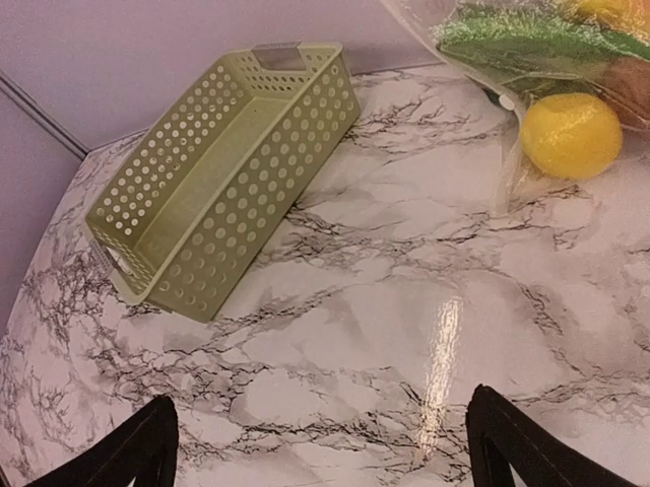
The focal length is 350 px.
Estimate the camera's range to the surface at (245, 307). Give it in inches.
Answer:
I'd say 11.6 in.
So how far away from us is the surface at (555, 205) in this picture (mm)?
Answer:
The camera is 221 mm from the surface at (555, 205).
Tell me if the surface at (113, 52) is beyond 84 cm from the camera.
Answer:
no
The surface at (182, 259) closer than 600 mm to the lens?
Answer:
yes
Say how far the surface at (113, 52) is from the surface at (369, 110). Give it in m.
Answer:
Looks like 0.450 m.
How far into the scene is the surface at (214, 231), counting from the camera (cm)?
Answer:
Maybe 26.2 cm.
